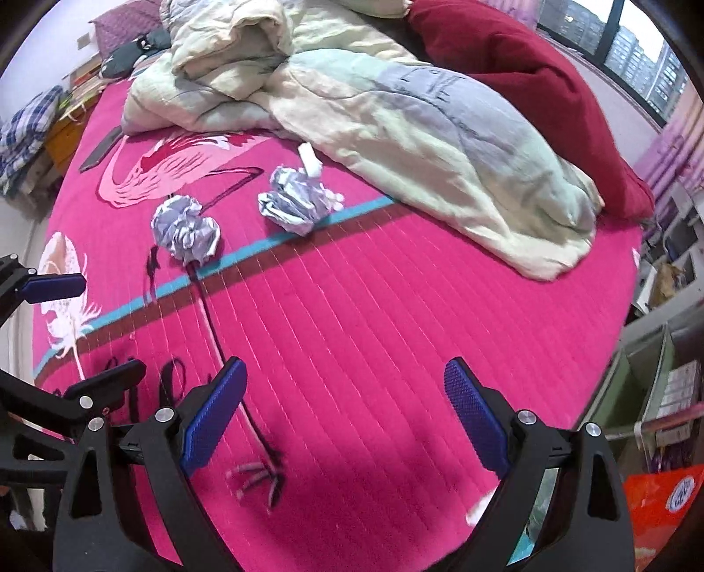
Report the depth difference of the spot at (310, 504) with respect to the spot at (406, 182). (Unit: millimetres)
approximately -119 millimetres
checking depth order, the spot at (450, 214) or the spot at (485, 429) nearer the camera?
the spot at (485, 429)
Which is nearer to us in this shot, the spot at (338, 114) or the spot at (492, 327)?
the spot at (492, 327)
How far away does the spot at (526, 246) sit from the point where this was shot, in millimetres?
approximately 239 millimetres
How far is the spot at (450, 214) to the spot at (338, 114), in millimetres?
approximately 164 millimetres
